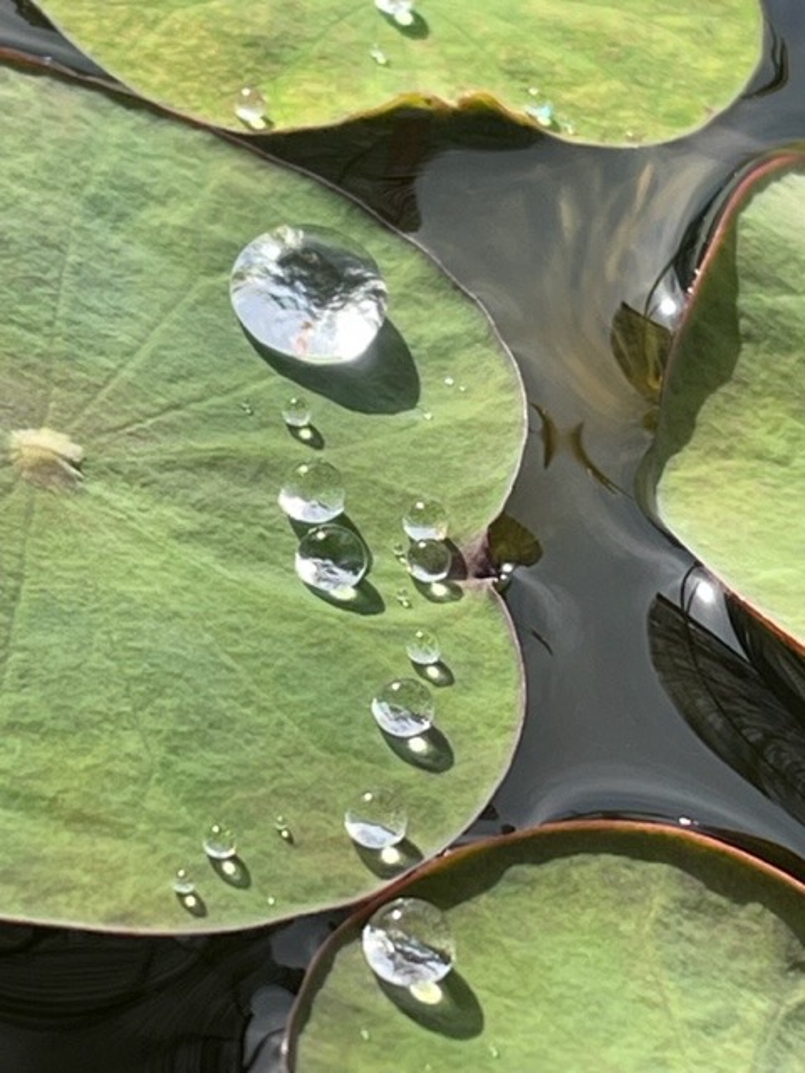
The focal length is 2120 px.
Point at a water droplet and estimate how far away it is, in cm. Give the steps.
Position in the image: (309, 294)
Edges: (235, 264), (381, 324)
Size in the image = √((381 - 235)² + (324 - 264)²) = 158 px
Physical size ≈ 1.1 cm
Distance from the camera = focal length · physical size / size in the image = 2120 · 1.1 / 158 = 14.8 cm
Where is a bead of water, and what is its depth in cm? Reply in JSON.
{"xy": [410, 943], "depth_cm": 13.8}
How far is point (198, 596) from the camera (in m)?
0.14
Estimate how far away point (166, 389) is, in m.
0.15
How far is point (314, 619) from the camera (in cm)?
14.5
